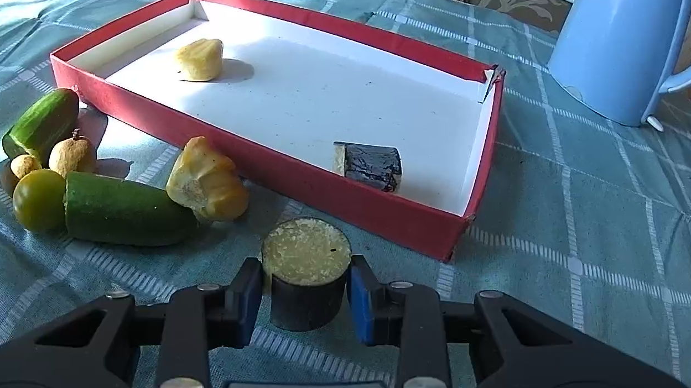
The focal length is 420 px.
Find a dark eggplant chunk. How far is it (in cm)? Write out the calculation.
Location: (369, 160)
Edge pixels: (333, 163), (402, 171)
Span in the image = √((402 − 333)² + (171 − 163)²) = 69 px
Real span ≈ 3.6 cm
Distance from the camera = focal length × real span / span in the image = 420 × 3.6 / 69 = 21.9 cm
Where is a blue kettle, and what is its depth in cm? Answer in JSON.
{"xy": [632, 21], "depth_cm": 31.9}
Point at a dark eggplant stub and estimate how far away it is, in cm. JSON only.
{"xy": [306, 274], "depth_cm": 13.0}
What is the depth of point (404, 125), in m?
0.296
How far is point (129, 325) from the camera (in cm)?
8.0
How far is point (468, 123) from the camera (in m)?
0.307
